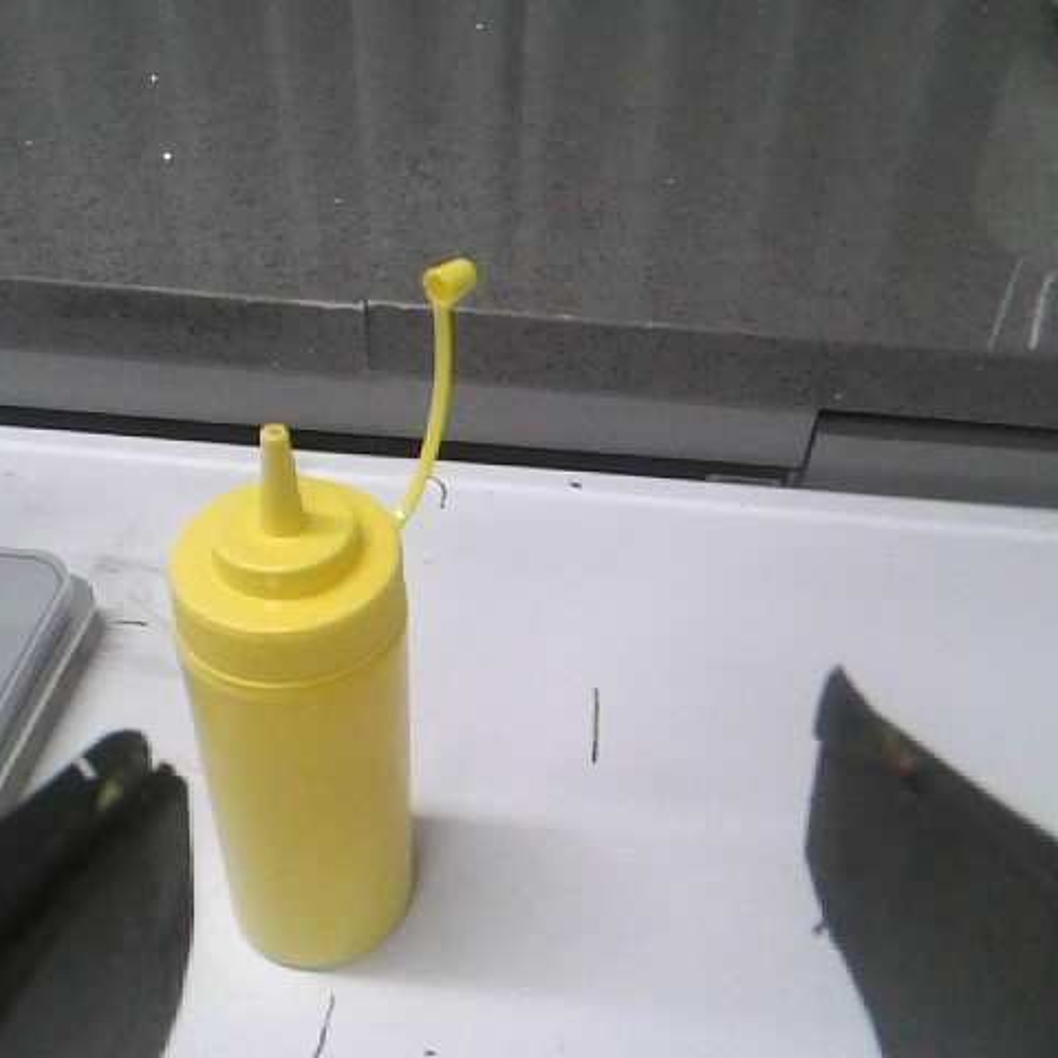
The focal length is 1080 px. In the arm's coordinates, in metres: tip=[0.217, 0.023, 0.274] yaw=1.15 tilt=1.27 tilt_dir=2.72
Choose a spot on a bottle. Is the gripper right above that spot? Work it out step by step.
Bottle: at (287, 567)
Spot straight below the gripper: below the picture
Gap right in the picture ≈ -0.049 m
Gap up in the picture ≈ 0.126 m
Picture right, in the arm's axes = (cos(yaw), sin(yaw)) = (cos(1.15), sin(1.15)) = (0.408, 0.913)
Picture up, in the arm's axes = (-sin(yaw), cos(yaw)) = (-0.913, 0.408)
Move = gap right * picture right + gap up * picture up = -0.049 * (0.408, 0.913) + 0.126 * (-0.913, 0.408) = (-0.135, 0.007) m
New position = tip + move = (0.217, 0.023) + (-0.135, 0.007) = (0.082, 0.030) m
Length of the move = sqrt((-0.135)^2 + 0.007^2) = 0.135 m
Lined up (within 0.02 m)? 0.135 >= 0.02, so no
